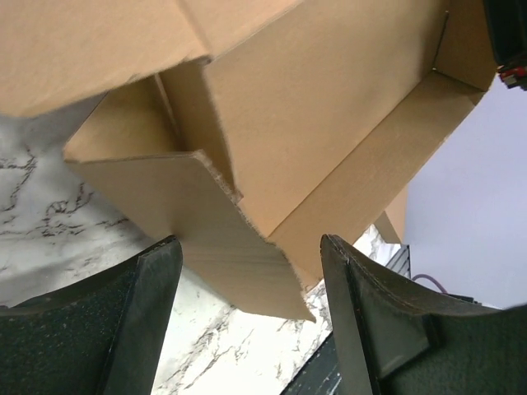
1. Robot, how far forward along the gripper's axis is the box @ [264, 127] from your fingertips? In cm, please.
It's 9.3 cm.
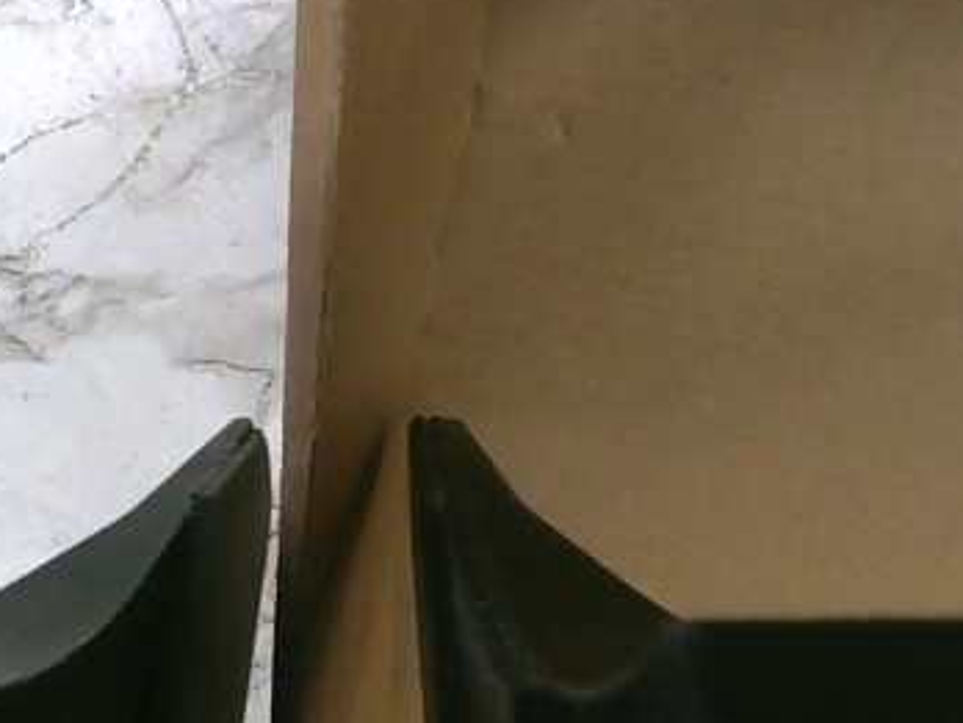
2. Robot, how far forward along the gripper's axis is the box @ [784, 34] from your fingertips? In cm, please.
It's 3.4 cm.
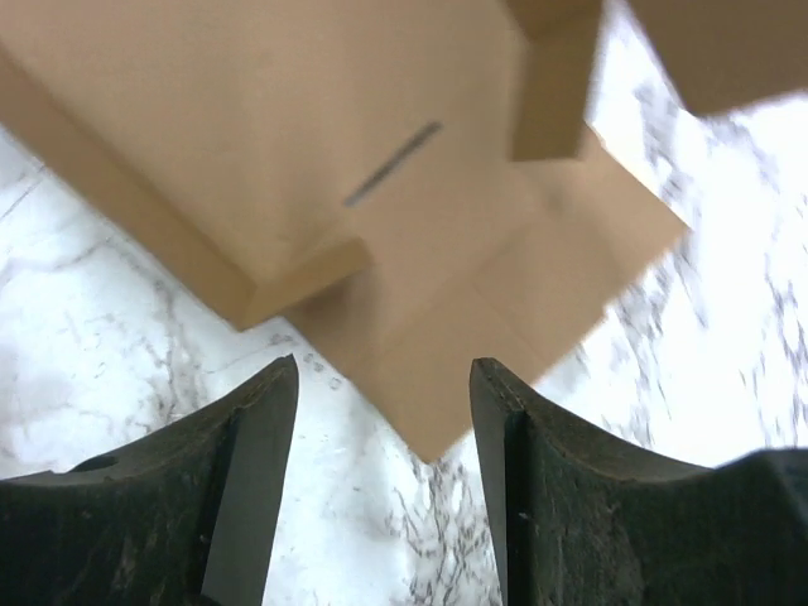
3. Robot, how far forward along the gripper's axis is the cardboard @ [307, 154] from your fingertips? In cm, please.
It's 12.8 cm.
